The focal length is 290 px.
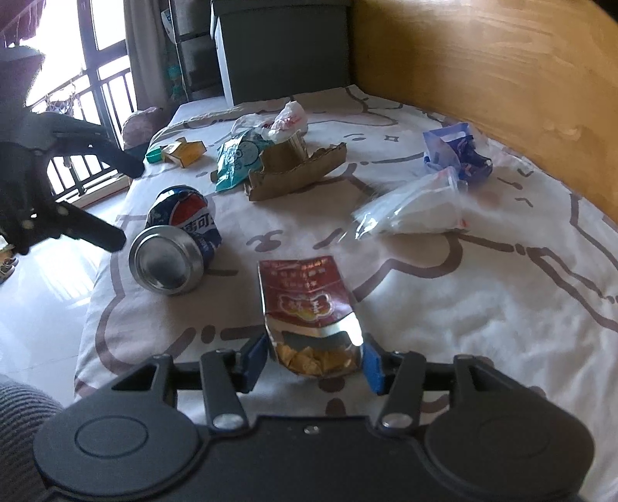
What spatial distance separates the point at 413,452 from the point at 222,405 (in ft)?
0.148

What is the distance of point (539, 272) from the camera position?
20.3cm

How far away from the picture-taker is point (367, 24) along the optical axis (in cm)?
54.7

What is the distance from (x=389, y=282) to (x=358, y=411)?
0.102 m

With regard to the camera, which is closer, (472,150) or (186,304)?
(186,304)

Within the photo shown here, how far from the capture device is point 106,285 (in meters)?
0.238

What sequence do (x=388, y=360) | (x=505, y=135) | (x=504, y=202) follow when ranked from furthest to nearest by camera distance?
(x=505, y=135) > (x=504, y=202) > (x=388, y=360)

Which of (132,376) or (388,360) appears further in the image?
(388,360)

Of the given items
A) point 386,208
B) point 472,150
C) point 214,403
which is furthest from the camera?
point 472,150

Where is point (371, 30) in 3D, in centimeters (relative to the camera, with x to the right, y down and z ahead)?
(14.4, -61.9, 54.9)

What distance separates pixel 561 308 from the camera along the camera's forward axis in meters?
0.172

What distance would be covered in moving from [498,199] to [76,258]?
1924 millimetres

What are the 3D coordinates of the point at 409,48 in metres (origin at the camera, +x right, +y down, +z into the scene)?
(0.205, -0.486, 0.475)

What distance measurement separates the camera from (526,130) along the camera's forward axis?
1.050 ft

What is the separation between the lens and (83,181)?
1.730 meters

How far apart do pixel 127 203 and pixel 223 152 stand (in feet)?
0.562

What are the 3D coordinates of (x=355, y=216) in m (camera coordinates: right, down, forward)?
(0.038, -0.050, 0.275)

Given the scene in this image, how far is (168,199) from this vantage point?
0.222m

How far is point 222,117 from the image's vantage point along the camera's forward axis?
2.157 feet

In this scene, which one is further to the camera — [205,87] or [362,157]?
[205,87]

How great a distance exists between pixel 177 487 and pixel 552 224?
0.373m

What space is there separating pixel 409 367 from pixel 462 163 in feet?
1.017

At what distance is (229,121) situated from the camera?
0.646 meters
